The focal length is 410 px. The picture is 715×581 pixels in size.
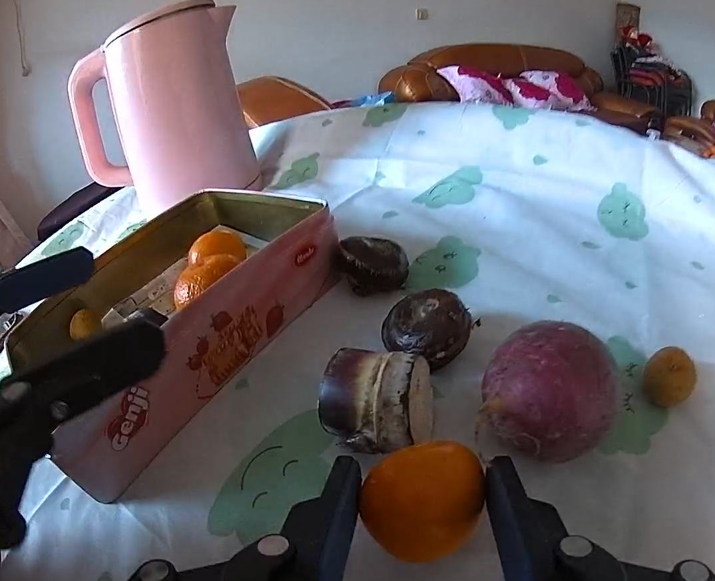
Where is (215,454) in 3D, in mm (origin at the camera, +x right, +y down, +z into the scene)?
(-64, 68, 161)

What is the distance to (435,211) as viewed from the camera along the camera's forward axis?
31.5cm

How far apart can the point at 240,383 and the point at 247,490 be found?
62mm

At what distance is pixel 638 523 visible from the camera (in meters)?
0.10

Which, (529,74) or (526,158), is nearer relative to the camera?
(526,158)

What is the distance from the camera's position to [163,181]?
37.0cm

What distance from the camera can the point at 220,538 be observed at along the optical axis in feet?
0.41

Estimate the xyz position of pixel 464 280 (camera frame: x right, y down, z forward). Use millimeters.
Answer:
(61, -7, 230)

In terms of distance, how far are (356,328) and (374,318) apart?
12 millimetres

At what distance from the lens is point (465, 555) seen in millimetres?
108

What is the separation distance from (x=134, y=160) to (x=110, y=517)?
0.35 meters

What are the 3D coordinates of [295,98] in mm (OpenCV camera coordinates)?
(-229, -665, 1296)

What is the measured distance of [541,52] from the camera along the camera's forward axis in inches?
104.44

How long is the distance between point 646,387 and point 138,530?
0.23 m

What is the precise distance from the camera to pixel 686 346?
15.8 centimetres

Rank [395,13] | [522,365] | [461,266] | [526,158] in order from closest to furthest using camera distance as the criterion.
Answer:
[522,365], [461,266], [526,158], [395,13]

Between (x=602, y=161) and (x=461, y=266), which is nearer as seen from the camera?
(x=461, y=266)

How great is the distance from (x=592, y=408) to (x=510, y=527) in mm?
52

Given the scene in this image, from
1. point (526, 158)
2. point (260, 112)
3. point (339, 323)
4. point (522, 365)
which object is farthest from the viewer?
point (260, 112)

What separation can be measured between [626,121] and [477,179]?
2.93m

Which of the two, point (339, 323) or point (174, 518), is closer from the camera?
point (174, 518)

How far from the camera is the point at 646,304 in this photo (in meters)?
0.19

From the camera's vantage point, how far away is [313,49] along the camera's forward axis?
2.27 m
